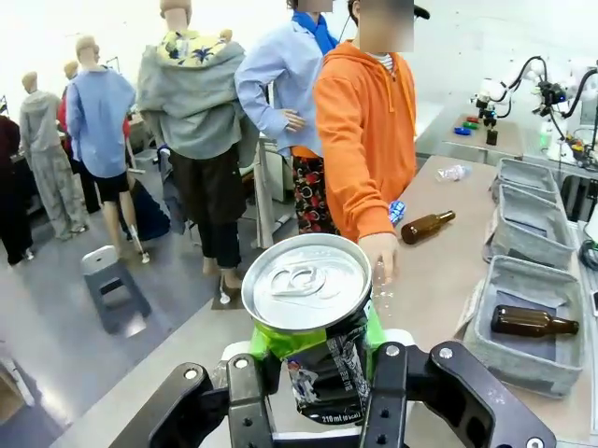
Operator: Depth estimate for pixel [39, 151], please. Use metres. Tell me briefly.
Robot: 2.39 m from the camera.
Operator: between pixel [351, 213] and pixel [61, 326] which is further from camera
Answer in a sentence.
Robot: Pixel [61, 326] is further.
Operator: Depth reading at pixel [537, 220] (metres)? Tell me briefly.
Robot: 0.85 m.
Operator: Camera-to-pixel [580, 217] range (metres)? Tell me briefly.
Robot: Maybe 1.84 m.
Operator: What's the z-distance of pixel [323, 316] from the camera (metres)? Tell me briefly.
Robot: Somewhere near 0.11 m.
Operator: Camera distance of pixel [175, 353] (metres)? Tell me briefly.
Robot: 1.65 m, roughly.
